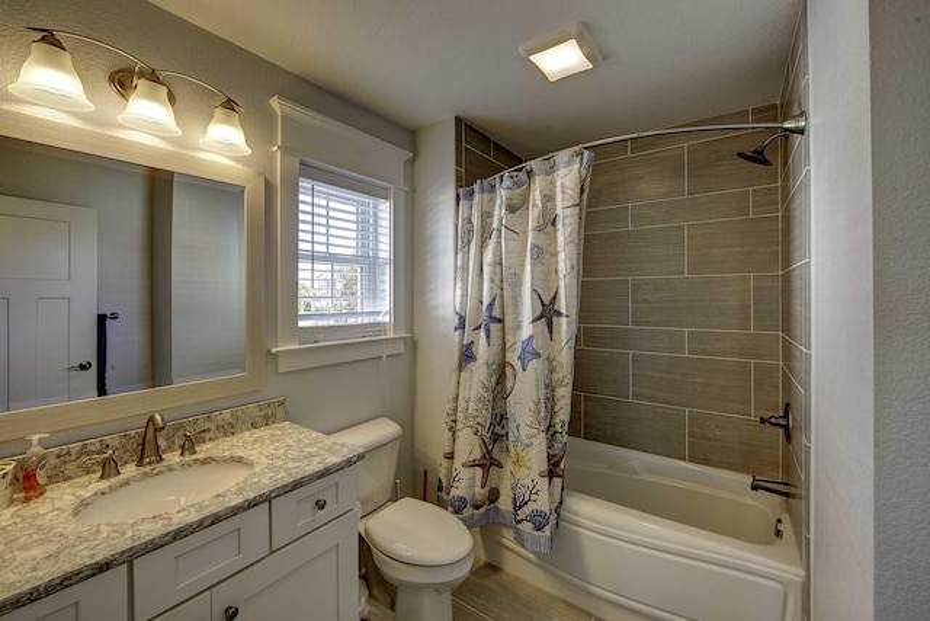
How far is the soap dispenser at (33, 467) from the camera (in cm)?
100.2
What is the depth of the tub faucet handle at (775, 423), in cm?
164.4
